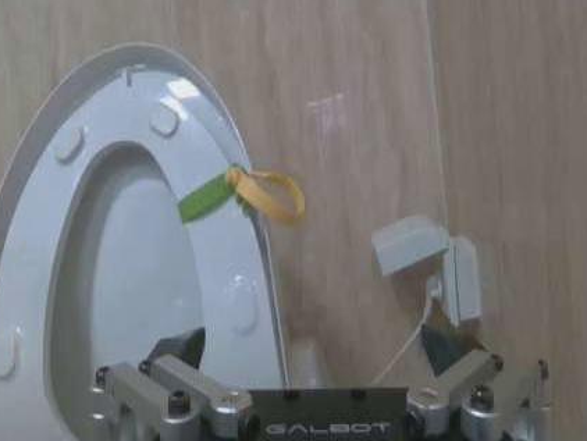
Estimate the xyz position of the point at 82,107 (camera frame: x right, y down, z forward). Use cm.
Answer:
(-28.7, -11.5, 60.9)

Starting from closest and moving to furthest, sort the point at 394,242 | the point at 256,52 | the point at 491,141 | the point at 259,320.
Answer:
the point at 259,320 → the point at 491,141 → the point at 394,242 → the point at 256,52

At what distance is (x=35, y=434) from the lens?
516 millimetres

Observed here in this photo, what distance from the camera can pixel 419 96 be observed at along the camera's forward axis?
0.788 meters

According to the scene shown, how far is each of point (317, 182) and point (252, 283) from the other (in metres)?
0.352

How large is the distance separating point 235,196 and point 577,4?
364mm

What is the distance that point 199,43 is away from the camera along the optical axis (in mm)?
826

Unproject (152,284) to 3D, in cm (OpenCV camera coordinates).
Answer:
(-18.5, 6.3, 59.2)

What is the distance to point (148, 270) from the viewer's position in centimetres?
59.4

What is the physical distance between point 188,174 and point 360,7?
42.8 cm

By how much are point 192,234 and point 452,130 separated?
0.465m

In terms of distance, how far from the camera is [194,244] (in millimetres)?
528

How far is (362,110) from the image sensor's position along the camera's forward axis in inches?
31.59

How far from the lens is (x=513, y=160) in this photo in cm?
53.4

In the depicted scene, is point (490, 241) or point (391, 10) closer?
point (490, 241)

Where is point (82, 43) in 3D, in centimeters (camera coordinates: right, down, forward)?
(-39.8, -25.1, 84.1)

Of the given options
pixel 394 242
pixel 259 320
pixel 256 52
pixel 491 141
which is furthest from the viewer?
pixel 256 52

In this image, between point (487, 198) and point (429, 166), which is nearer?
point (487, 198)

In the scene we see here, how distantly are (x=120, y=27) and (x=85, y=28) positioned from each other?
68 millimetres

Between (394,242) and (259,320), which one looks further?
(394,242)

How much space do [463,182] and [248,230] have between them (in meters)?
0.394

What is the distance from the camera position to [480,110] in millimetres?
623

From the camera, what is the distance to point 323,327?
0.834m
